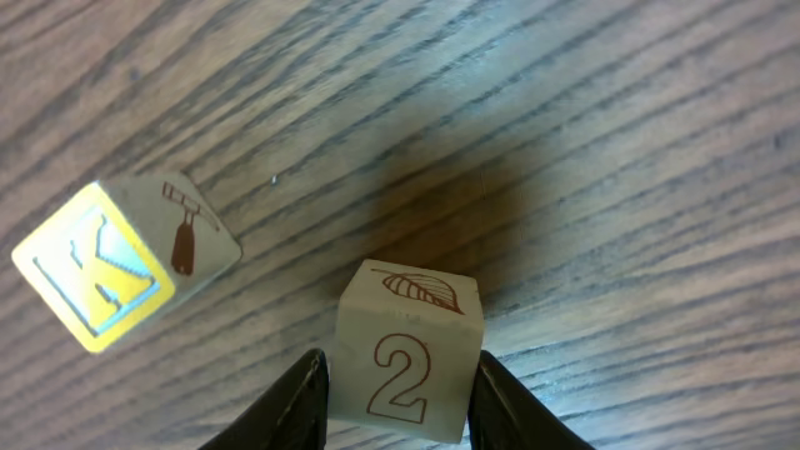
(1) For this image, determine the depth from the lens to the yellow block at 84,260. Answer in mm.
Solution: 87mm
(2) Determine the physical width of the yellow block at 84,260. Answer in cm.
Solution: 2.9cm
